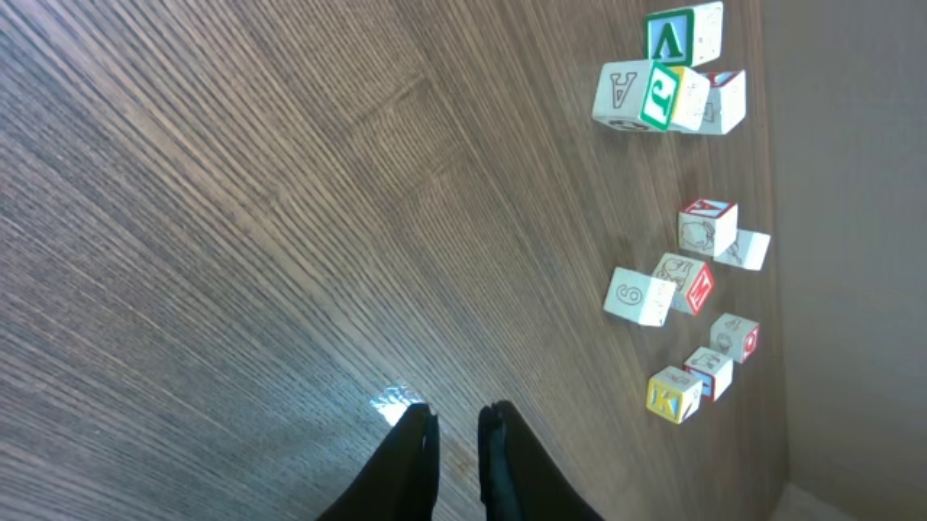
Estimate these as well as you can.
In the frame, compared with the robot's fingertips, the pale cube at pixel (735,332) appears higher.
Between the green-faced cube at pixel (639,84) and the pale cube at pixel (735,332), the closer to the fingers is the green-faced cube.
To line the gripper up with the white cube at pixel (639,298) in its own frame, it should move 0.109 m right and 0.077 m down.
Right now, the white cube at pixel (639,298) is 0.225 m from the gripper tips.
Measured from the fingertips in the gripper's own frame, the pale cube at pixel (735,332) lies 0.244 m right, 0.170 m down and 0.279 m forward.
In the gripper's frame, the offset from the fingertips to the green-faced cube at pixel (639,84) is 0.089 m right, 0.048 m up and 0.182 m forward.
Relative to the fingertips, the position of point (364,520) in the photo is lower.
